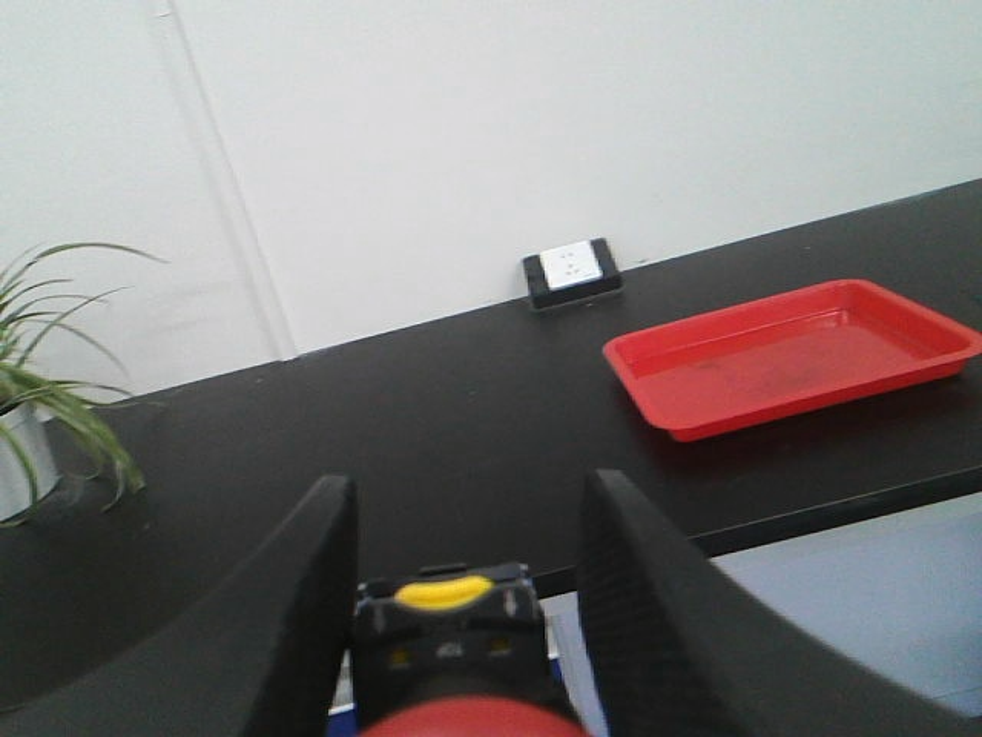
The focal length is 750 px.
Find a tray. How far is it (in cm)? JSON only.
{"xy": [798, 346], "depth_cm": 87.9}
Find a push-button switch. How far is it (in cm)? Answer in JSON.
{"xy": [448, 627], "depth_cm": 10.4}
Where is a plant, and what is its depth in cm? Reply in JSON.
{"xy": [46, 386], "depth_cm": 98.0}
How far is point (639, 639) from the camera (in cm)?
8.7
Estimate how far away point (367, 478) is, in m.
0.84
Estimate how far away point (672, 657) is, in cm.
7.5
